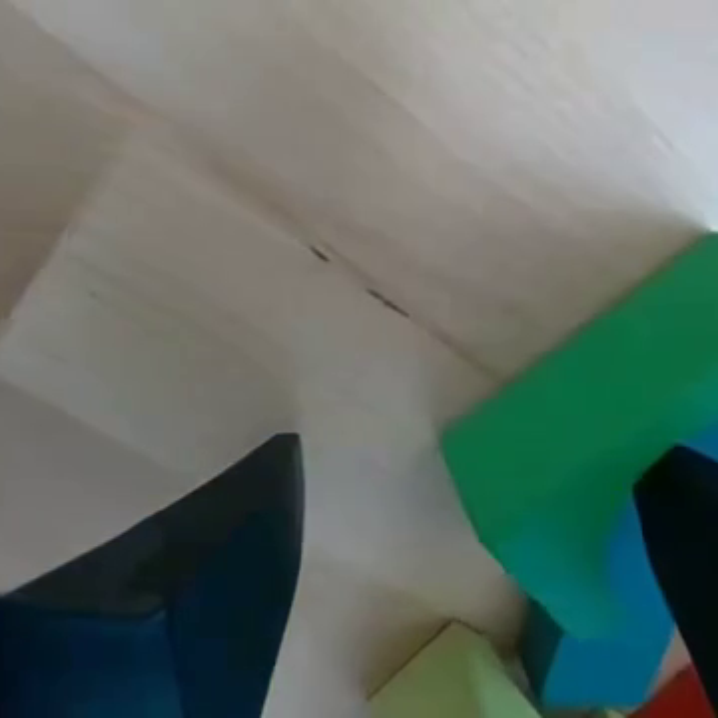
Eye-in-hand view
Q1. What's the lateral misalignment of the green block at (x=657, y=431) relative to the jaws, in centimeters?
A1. I'd say 2.2 cm to the right.

